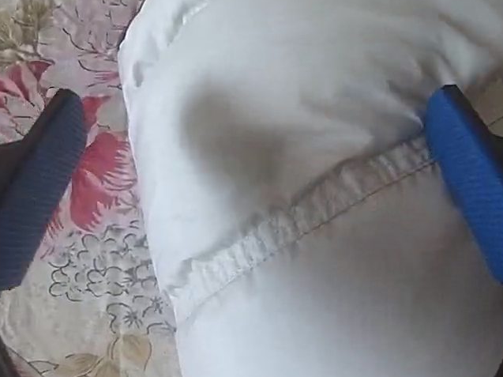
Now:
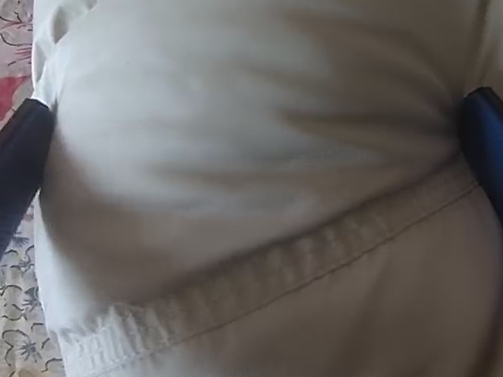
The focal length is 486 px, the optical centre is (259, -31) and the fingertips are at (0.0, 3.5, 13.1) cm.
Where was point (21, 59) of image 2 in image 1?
[101, 83]
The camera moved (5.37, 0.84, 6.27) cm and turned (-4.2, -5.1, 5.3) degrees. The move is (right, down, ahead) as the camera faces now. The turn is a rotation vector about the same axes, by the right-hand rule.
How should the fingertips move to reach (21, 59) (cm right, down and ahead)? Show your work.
Match in image 1: (101, 83)
Lens distortion: too large to triangulate
Depth: about 21.3 cm
Right of the camera: about -11.5 cm
Down from the camera: about 4.4 cm
Offset = (right, down, depth) - fingertips = (-11.5, 4.4, 21.3) - (0.0, 3.5, 13.1) = (-11.5, 0.9, 8.2) cm
Would the fingertips close on that exact spot? no
